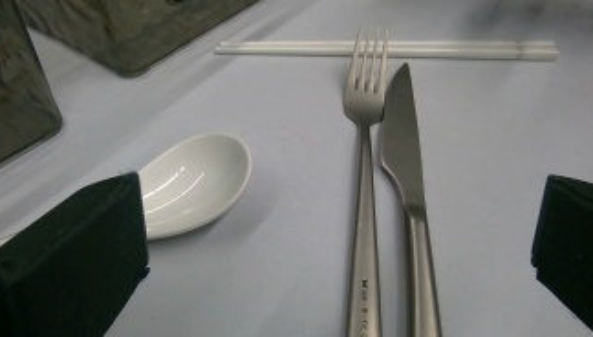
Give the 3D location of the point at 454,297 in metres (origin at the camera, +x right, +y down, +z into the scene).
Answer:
(0.063, 0.052, 0.158)

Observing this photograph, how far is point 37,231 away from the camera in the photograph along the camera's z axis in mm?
63

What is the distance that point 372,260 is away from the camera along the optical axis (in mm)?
164

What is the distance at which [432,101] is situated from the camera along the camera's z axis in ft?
0.785

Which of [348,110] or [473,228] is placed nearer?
[473,228]

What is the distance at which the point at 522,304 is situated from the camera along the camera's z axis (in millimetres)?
159

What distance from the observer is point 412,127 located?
0.710 feet

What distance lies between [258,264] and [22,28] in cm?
13.4

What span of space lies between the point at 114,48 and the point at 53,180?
78mm

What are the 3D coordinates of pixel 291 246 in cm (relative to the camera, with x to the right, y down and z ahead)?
(-0.2, 3.2, 16.7)

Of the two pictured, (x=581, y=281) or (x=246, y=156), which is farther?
(x=246, y=156)

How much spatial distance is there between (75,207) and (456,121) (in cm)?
21.0

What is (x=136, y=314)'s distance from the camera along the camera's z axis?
0.471 feet

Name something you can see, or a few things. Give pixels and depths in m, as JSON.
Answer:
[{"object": "fork", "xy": [363, 169], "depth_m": 0.194}]

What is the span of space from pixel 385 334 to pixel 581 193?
9.4 centimetres

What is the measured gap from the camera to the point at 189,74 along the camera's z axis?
0.768ft

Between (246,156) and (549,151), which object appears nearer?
(246,156)

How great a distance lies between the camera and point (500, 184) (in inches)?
7.91
